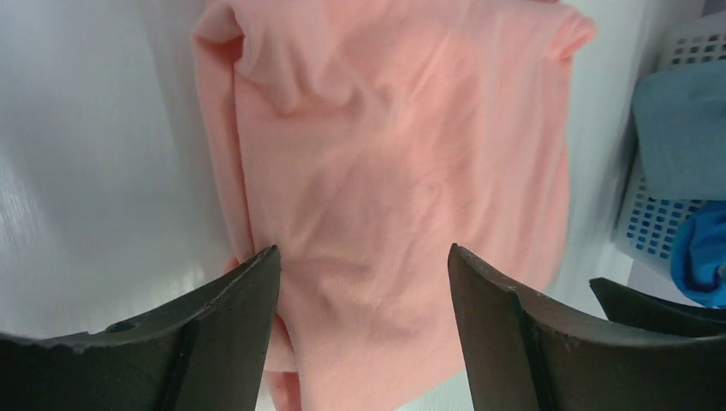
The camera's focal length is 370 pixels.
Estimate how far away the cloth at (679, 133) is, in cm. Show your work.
Actual size ≈ 13.1 cm
Edges: (679, 68), (679, 199)
Size in the image = 199 − 68 = 131 px
Distance from the camera = focal length × actual size / size in the image = 370 × 13.1 / 131 = 37.0 cm
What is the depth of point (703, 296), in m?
0.38
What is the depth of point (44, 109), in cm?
10.6
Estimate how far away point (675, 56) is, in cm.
40.0
